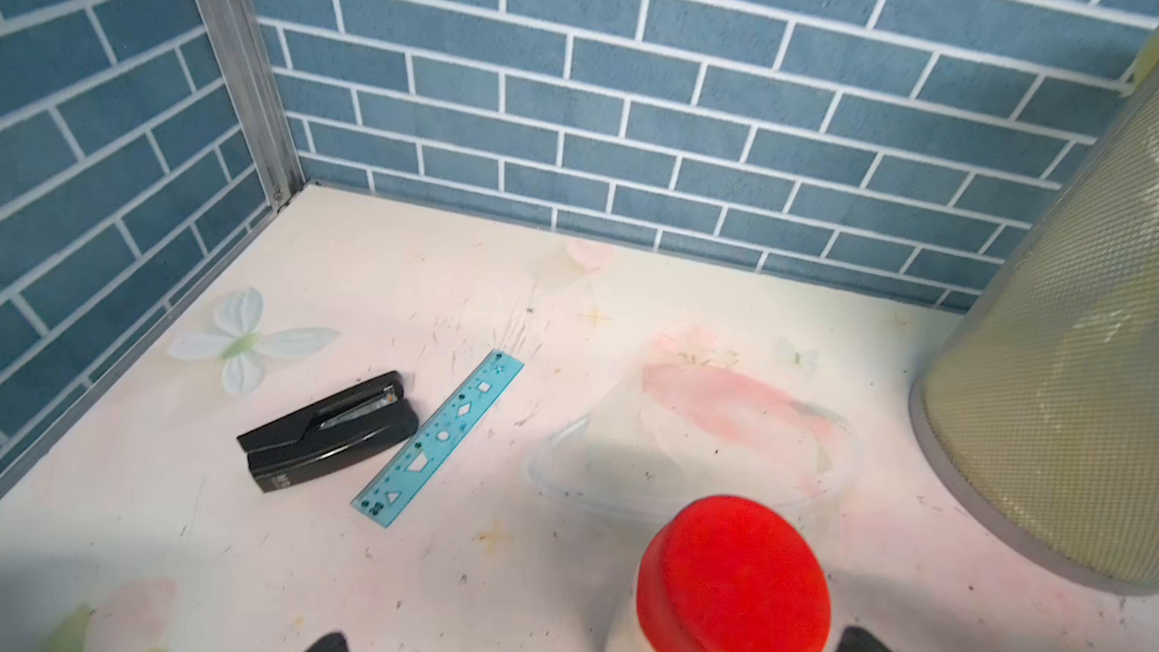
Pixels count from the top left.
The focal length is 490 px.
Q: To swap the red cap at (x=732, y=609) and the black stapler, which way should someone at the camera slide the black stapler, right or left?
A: right
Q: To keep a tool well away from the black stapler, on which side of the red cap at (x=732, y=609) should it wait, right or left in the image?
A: right
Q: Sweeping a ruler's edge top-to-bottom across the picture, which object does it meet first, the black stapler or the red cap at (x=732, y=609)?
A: the black stapler
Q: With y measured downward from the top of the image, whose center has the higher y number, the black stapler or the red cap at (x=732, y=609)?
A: the red cap
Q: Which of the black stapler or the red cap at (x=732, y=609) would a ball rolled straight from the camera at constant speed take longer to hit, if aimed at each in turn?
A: the black stapler
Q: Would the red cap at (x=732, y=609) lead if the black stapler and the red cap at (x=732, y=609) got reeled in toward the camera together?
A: yes
